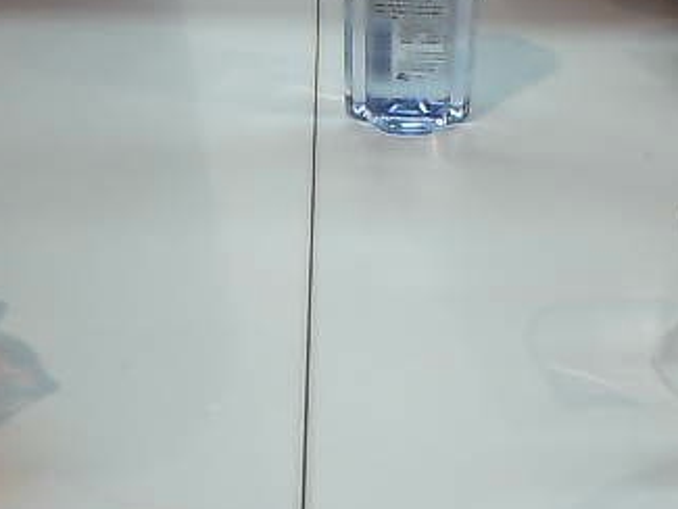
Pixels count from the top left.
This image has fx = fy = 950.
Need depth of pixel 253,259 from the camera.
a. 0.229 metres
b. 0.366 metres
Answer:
b. 0.366 metres
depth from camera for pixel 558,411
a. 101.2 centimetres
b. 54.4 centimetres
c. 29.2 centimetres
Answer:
c. 29.2 centimetres
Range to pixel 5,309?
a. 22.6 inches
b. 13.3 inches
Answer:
b. 13.3 inches
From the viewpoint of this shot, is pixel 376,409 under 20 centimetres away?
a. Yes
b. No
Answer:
b. No
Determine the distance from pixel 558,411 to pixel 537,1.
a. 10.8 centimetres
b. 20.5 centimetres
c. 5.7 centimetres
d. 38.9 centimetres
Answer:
d. 38.9 centimetres
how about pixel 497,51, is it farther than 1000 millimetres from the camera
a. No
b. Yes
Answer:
a. No
